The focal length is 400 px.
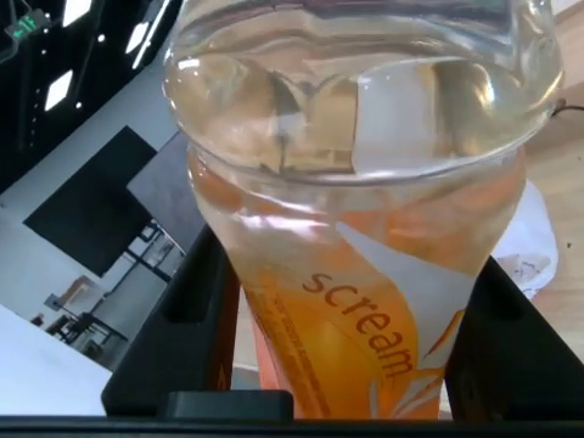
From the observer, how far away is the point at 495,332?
0.076 metres

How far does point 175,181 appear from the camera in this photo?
98.0cm

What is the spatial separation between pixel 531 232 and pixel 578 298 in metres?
0.081

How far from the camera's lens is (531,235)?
38.8 centimetres

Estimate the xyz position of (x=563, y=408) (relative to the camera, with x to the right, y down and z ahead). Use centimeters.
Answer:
(4.4, 3.1, 6.3)

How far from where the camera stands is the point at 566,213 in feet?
1.523

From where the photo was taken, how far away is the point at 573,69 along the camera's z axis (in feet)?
1.899

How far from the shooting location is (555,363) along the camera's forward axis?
7.0cm

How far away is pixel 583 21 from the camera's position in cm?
52.7

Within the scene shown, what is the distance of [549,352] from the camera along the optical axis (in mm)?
72

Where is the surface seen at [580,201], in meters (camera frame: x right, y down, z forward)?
(0.342, -0.021, 0.462)

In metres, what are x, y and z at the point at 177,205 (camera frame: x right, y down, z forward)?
(-0.286, -0.035, 1.007)

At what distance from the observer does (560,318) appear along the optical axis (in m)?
0.389
